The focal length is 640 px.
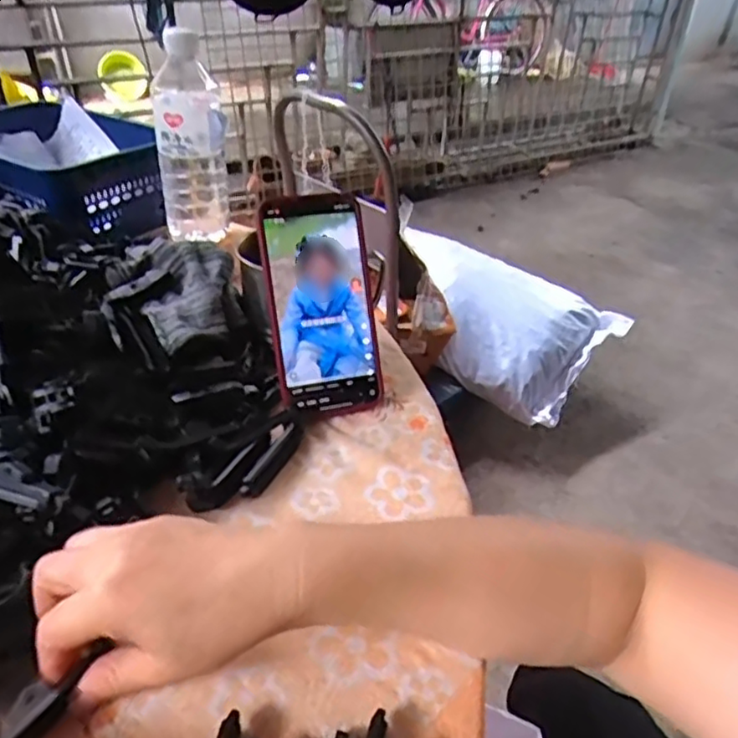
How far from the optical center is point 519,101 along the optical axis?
7.387 feet

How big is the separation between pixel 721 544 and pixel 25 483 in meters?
1.400

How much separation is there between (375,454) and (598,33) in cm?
194.0

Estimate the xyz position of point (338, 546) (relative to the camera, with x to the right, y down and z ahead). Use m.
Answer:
(-0.015, 0.086, 0.310)

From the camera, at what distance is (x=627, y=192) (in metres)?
2.679

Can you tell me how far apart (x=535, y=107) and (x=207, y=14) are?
1.133 metres

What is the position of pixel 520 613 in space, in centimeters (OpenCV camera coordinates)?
(7.7, 12.4, 32.5)

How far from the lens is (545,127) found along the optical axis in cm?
237.2

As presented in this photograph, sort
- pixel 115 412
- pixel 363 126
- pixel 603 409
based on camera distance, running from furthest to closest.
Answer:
pixel 603 409
pixel 363 126
pixel 115 412

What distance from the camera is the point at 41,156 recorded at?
0.775 m

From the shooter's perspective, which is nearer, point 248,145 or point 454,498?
point 454,498

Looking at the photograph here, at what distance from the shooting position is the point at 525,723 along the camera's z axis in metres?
0.527

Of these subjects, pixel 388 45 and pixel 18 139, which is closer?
pixel 18 139

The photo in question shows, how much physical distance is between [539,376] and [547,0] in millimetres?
1206

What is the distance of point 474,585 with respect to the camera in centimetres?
32.1

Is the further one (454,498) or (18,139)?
(18,139)

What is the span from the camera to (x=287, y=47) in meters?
1.962

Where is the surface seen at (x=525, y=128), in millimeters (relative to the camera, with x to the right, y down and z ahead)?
(583, -893, 2373)

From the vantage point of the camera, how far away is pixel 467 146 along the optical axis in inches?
92.38

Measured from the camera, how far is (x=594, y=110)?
2349mm

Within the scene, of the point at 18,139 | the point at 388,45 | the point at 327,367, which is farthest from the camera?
the point at 388,45

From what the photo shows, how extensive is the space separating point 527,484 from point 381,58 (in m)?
1.417

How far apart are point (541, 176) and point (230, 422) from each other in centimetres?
231.1
